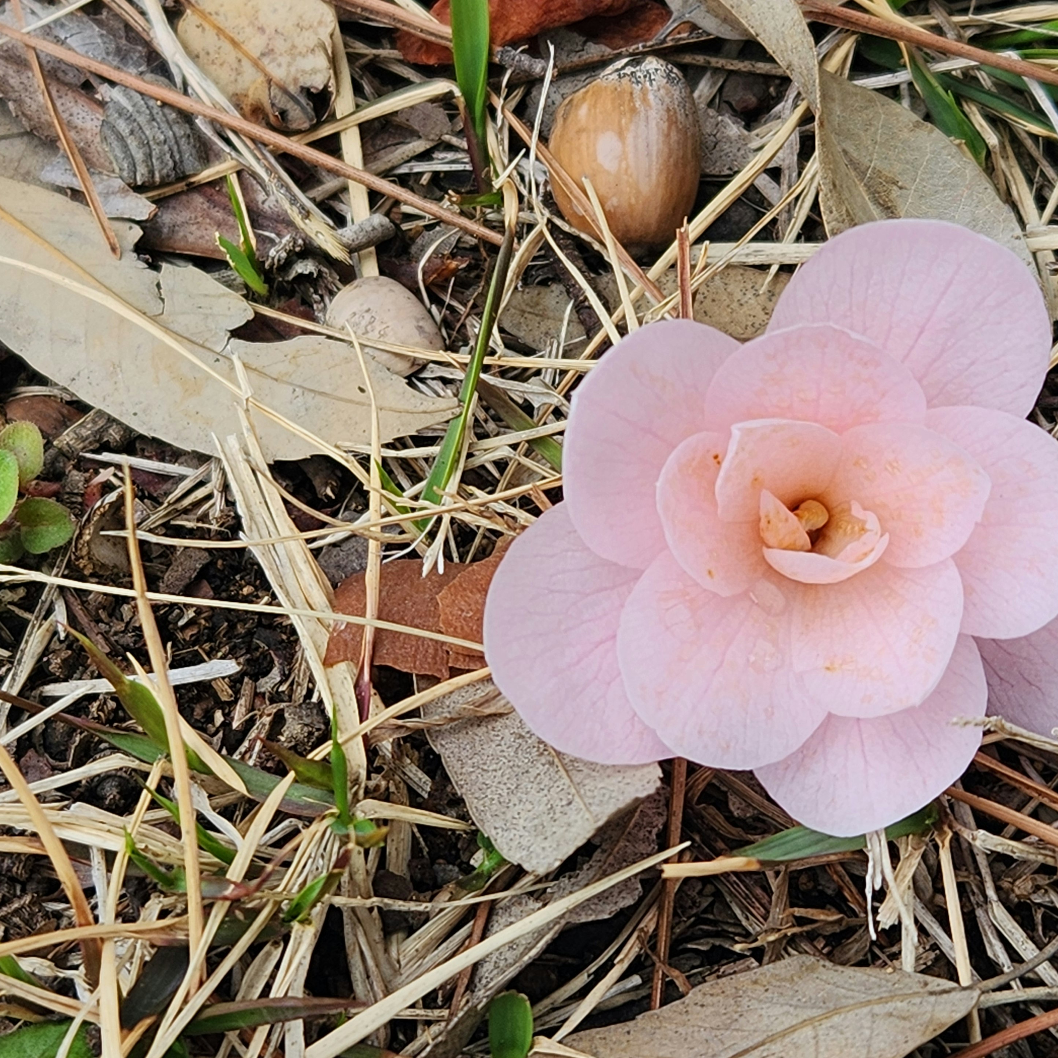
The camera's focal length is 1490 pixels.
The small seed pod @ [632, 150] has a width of 0.6 inches.
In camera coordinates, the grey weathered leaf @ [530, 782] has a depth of 5.7 inches.
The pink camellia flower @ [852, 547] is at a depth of 5.3 inches.
